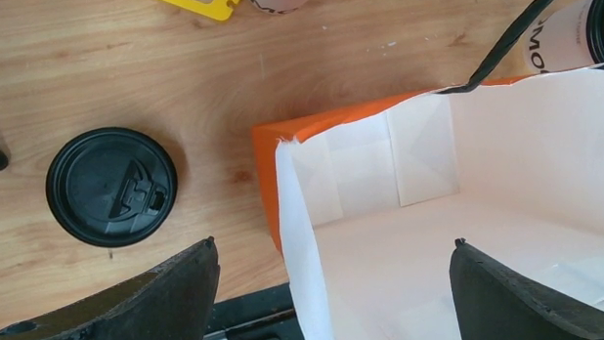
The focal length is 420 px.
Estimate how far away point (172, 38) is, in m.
0.37
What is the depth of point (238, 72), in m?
0.39
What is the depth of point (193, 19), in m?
0.37
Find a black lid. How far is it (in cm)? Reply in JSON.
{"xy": [112, 179], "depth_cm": 33.3}
